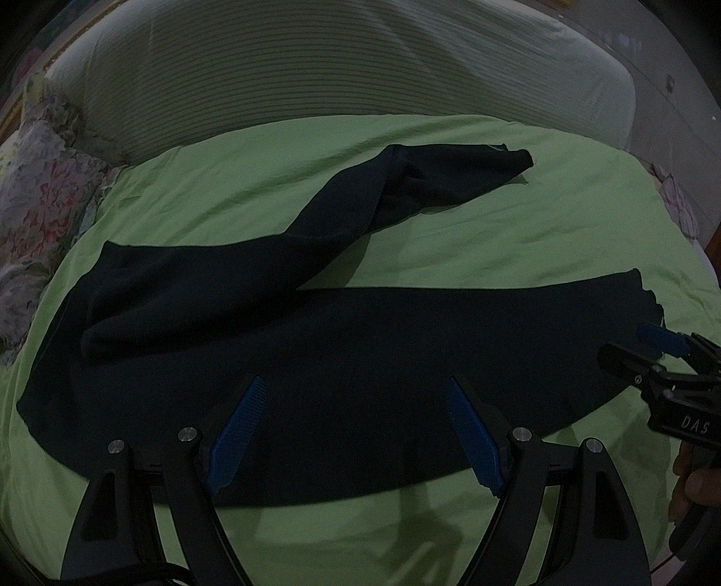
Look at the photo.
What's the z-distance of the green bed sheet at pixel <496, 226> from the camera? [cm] 28.4 centimeters
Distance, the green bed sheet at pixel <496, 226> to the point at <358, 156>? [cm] 19.9 centimeters
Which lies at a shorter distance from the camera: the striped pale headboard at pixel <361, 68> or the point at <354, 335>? The point at <354, 335>
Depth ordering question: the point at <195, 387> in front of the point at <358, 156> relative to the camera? Yes
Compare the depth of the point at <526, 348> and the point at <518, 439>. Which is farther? The point at <526, 348>
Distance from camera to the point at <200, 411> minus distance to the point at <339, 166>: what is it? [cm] -15.9 centimeters
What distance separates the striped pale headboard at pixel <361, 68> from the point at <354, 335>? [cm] 41.2 centimeters
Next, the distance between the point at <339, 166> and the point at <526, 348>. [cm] 30.2 centimeters
